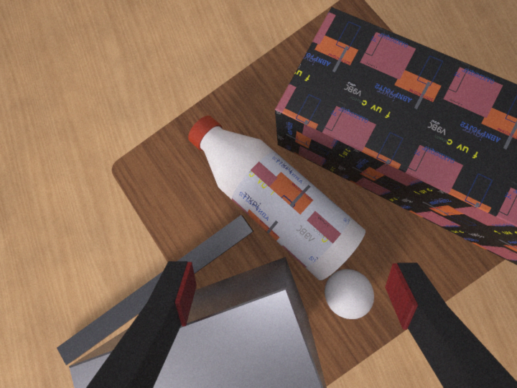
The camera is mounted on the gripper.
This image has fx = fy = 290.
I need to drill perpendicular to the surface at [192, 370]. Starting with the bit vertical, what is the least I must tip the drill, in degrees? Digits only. 0
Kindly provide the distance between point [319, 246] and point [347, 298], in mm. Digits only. 49
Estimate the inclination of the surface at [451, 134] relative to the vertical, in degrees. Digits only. 90
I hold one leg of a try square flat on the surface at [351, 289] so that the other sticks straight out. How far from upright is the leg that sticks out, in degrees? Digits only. 20
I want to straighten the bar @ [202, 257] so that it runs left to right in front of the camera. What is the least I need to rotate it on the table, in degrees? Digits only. 35
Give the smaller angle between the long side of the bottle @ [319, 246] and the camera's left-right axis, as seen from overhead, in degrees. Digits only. 42
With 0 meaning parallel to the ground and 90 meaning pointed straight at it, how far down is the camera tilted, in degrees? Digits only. 81
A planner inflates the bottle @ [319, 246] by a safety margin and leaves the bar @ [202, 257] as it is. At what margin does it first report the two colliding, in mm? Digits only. 9
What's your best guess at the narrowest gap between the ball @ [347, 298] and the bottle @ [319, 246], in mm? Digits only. 8
